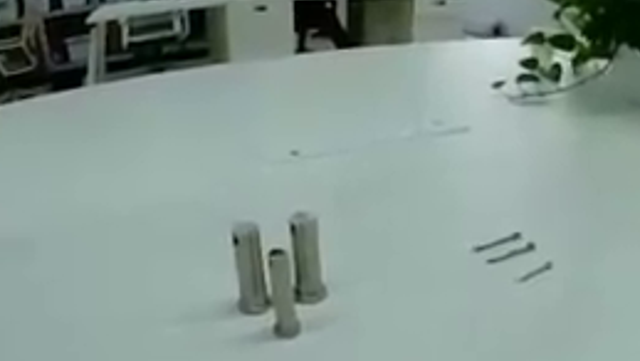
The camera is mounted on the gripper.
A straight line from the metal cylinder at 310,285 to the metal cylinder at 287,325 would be 4 cm long.
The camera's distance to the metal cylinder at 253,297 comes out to 36 cm.
